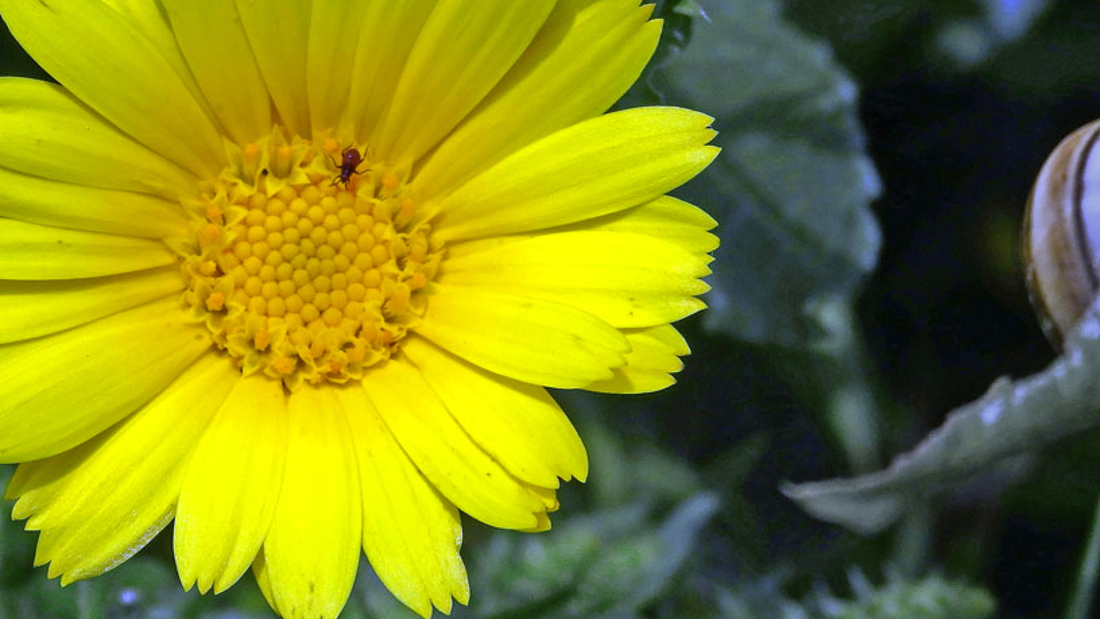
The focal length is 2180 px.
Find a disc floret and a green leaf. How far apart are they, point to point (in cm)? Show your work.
Disc floret: at (308, 262), depth ≈ 11.2 cm
Green leaf: at (777, 165), depth ≈ 12.7 cm
Difference in the image plane ≈ 2.8 cm
Depth difference = 12.7 - 11.2 = 1.5 cm
Distance = √(difference in the image plane² + depth difference²) = √(2.8² + 1.5²) = 3.2 cm
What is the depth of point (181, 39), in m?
0.103
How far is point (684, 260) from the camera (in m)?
0.098
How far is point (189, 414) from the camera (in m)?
0.104
